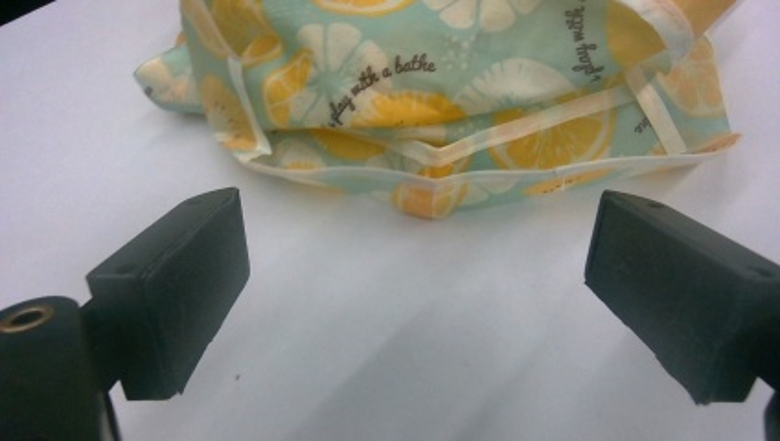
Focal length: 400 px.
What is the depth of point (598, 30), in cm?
12.0
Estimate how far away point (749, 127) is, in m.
0.158
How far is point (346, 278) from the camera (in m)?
0.144
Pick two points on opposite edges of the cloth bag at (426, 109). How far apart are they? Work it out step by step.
Actual size ≈ 24.9 cm
Edges: (168, 109), (723, 109)
Size in the image = 723 - 168 = 555 px
